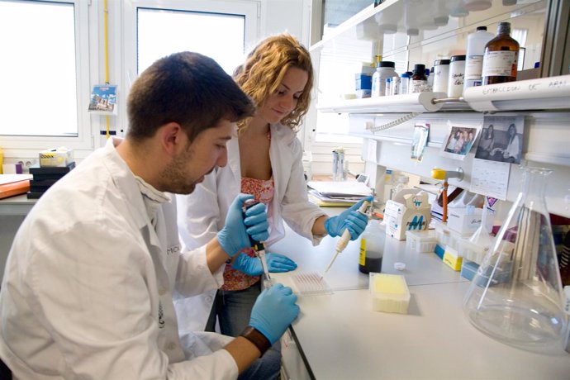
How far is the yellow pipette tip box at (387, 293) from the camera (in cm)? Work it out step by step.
Edge pixels: (369, 293), (410, 293)
Real size ≈ 9.9 cm
Size in pixels = 410 - 369 = 41 px
Focal length ≈ 390 px
Distance = focal length × real size / size in pixels = 390 × 9.9 / 41 = 94.2 cm
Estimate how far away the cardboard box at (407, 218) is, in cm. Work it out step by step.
Edge pixels: (404, 190), (404, 240)
Real size ≈ 18.9 cm
Size in pixels = 240 - 190 = 50 px
Distance = focal length × real size / size in pixels = 390 × 18.9 / 50 = 147.4 cm
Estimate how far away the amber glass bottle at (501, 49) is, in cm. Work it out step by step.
Edge pixels: (504, 21), (497, 83)
Real size ≈ 15.1 cm
Size in pixels = √((504 - 497)² + (83 - 21)²) = 62 px
Distance = focal length × real size / size in pixels = 390 × 15.1 / 62 = 95.0 cm
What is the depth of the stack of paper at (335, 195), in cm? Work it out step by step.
Edge pixels: (308, 193), (372, 192)
Real size ≈ 34.0 cm
Size in pixels = √((372 - 308)² + (193 - 192)²) = 64 px
Distance = focal length × real size / size in pixels = 390 × 34.0 / 64 = 207.2 cm
